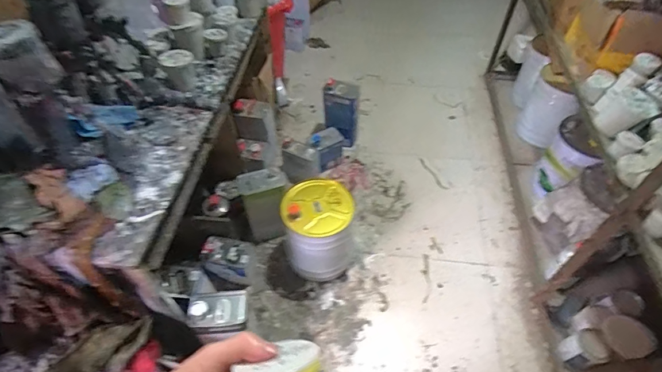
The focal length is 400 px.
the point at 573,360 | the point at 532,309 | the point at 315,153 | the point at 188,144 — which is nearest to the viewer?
the point at 188,144

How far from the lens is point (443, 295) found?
4.839ft

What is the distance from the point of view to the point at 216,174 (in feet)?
5.935

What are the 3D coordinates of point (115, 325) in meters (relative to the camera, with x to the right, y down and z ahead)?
(-0.578, 0.374, 1.075)

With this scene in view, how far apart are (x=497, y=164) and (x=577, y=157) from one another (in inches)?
14.58

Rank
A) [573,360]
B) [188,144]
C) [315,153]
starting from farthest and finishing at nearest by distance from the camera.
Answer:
[315,153] → [573,360] → [188,144]

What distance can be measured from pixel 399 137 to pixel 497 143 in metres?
0.469

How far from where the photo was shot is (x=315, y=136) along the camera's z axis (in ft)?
5.991

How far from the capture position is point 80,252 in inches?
34.25

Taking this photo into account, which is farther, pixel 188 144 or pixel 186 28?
pixel 186 28

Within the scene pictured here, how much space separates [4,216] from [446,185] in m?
1.518

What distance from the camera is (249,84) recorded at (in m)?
1.801

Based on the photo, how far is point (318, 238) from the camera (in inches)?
52.87

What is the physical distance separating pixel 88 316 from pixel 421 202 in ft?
4.114

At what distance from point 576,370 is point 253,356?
1298 mm

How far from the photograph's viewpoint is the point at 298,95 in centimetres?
223.9

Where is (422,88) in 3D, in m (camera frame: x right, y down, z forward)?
(0.486, -0.520, 2.123)

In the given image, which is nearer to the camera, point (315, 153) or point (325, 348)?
point (325, 348)

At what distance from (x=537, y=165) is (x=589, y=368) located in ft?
2.650

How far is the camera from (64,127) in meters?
1.052

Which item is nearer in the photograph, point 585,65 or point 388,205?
point 585,65

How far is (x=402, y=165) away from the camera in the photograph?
1.840 m

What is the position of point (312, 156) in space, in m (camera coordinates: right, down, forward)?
(-0.081, -0.129, 1.741)
